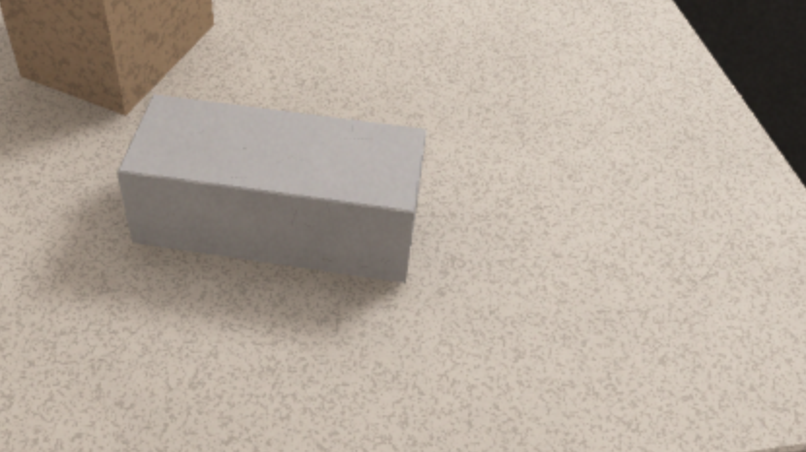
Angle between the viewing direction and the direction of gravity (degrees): 41
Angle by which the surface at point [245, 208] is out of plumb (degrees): 0
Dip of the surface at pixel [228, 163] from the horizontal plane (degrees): 0
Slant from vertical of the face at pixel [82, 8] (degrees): 0
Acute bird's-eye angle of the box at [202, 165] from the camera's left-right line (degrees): 7
